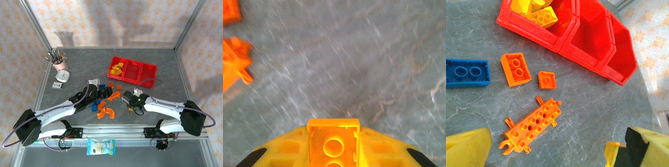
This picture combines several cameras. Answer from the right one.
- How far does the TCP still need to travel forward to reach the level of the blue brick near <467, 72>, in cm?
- The fingertips would draw even with the blue brick near <467, 72> after a forward move of 8.7 centimeters.
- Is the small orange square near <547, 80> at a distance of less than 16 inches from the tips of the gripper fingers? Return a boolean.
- true
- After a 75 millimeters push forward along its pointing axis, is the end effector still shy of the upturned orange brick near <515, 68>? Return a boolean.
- true
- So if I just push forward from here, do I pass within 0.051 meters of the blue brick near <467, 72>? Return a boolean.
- false
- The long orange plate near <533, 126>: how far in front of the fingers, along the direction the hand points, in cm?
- Depth-wise, along the approach, the long orange plate near <533, 126> lies in front of the fingers by 8.7 centimeters.
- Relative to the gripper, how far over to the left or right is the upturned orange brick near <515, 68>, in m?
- The lateral offset of the upturned orange brick near <515, 68> from the gripper fingertips is 0.066 meters left.
